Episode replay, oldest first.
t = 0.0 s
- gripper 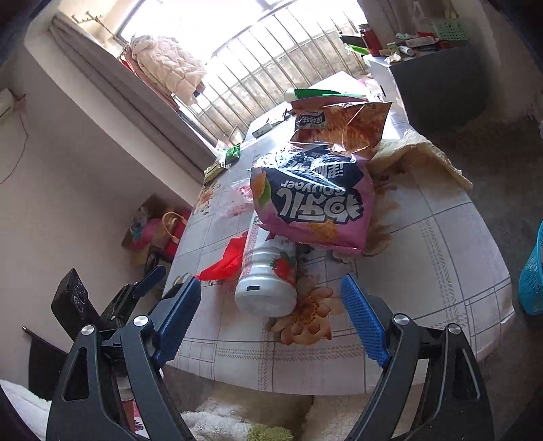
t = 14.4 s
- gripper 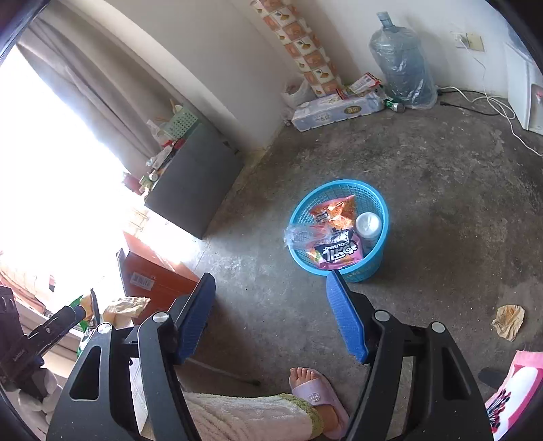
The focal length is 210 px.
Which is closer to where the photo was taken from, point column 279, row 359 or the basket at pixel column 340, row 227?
Point column 279, row 359 and the basket at pixel column 340, row 227 differ in depth, and the closer of them is the basket at pixel column 340, row 227.
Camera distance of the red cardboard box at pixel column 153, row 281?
The image puts the red cardboard box at pixel column 153, row 281 at a depth of 72.6 centimeters.
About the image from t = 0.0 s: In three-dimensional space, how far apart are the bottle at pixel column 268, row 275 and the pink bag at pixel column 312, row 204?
Going straight from the bottle at pixel column 268, row 275 to the pink bag at pixel column 312, row 204 covers 8.1 centimeters.
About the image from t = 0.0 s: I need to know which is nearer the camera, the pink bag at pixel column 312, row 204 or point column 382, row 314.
Of the pink bag at pixel column 312, row 204 and point column 382, row 314, the camera is closer to point column 382, row 314.
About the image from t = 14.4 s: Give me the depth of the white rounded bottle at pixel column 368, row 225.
The image puts the white rounded bottle at pixel column 368, row 225 at a depth of 42.2 centimeters.
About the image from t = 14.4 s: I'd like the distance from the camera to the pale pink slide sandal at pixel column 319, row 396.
The distance from the camera to the pale pink slide sandal at pixel column 319, row 396 is 39.0 centimeters.
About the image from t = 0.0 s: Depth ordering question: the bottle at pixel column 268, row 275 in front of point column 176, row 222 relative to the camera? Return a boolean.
True
